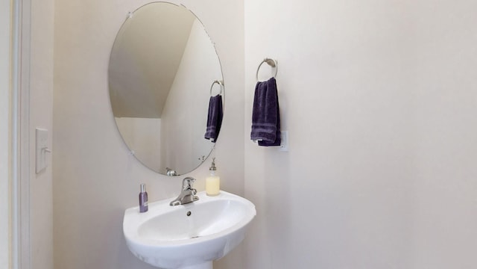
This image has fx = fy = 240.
<question>What's the minimum gripper opening that fits around the purple towel at pixel column 266, row 114?</question>
<answer>About 123 mm, judging by the image.</answer>
<question>how wide the soap dispenser pump at pixel column 212, row 181 is?</question>
<answer>65 mm</answer>
<question>the purple soap dispenser at pixel column 143, row 199, width</question>
<answer>Somewhere near 29 mm.</answer>
<question>How far back from the lens is the purple soap dispenser at pixel column 143, row 199?</question>
<answer>About 902 mm from the camera.</answer>
<question>Compute the depth of the white switch plate at pixel column 41, row 149 in camera coordinates.</question>
<answer>About 659 mm.</answer>
<question>Estimate the physical length of the purple towel at pixel column 266, row 114 from the picture.</question>
<answer>I make the purple towel at pixel column 266, row 114 about 286 mm.</answer>
